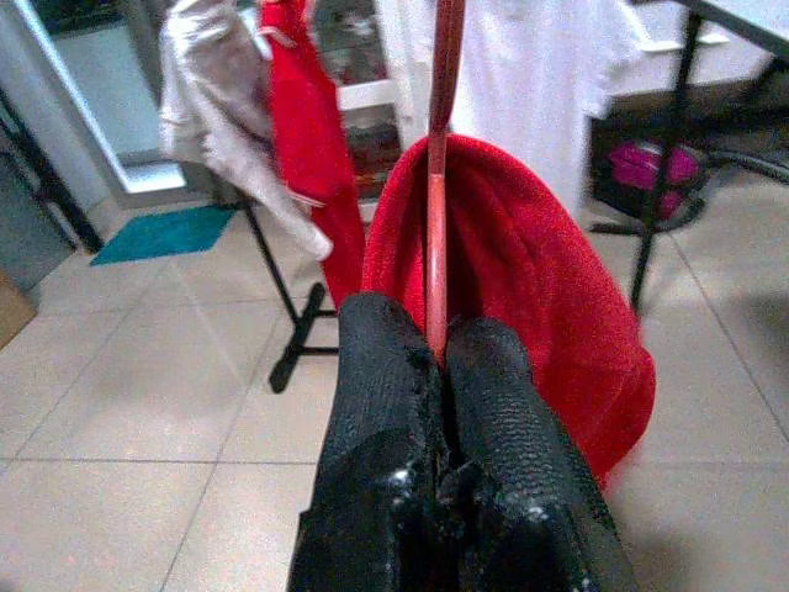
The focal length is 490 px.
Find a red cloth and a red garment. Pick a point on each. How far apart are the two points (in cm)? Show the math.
Red cloth: at (524, 268), depth ≈ 12.2 cm
Red garment: at (311, 147), depth ≈ 74.3 cm
Difference in the image plane ≈ 26.3 cm
Depth difference = 74.3 - 12.2 = 62.1 cm
Distance = √(difference in the image plane² + depth difference²) = √(26.3² + 62.1²) = 67.4 cm
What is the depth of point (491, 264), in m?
0.126
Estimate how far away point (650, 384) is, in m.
0.134
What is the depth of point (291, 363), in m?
1.186
